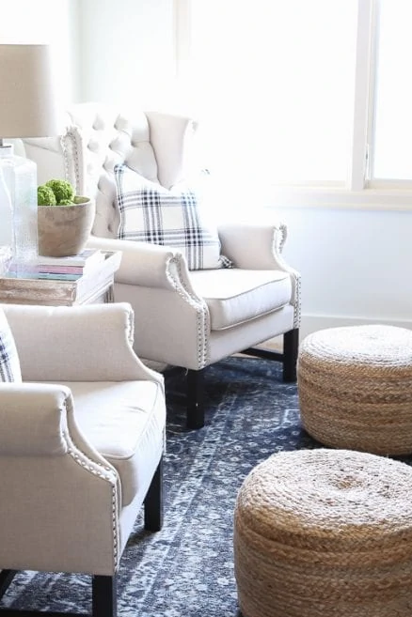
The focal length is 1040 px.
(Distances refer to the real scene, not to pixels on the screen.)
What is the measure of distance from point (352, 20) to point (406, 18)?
0.22 metres

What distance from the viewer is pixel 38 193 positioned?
10.5 feet

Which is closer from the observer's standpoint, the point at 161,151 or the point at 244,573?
the point at 244,573

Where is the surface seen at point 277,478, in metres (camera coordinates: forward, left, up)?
(2.43, -0.16, -0.39)

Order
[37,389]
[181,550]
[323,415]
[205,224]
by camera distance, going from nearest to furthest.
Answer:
[37,389], [181,550], [323,415], [205,224]

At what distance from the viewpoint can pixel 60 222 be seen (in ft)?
10.4

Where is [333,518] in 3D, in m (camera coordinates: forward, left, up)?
(2.24, -0.27, -0.44)

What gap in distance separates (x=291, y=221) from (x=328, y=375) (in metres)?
1.38

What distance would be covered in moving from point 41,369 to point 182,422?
1.06m

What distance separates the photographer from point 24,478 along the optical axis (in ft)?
6.96

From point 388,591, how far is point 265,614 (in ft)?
0.92

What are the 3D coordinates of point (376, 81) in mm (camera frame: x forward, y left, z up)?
(4354, -721, 960)

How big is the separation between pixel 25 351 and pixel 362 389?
3.65 feet

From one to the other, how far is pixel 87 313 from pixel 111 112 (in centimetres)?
153

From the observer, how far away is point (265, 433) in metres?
3.50

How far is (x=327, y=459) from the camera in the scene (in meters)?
2.52

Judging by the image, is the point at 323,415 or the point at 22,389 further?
the point at 323,415

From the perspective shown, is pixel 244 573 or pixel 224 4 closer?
pixel 244 573

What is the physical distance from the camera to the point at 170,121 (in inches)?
163

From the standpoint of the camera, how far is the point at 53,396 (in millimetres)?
2055

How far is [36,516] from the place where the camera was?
214cm

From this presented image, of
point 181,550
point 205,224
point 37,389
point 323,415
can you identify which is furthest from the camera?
point 205,224

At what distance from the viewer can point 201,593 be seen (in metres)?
2.54
